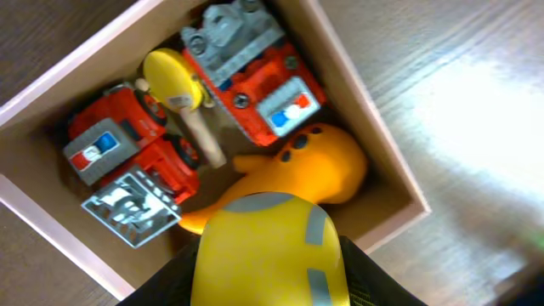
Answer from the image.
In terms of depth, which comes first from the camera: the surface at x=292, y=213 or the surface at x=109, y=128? The surface at x=292, y=213.
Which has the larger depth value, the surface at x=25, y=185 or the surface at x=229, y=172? The surface at x=229, y=172.
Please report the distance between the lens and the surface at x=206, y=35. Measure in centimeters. About 16.7 cm.
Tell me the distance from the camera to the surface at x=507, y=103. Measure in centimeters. About 27.3 cm.
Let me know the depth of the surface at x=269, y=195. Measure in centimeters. About 9.2 cm.
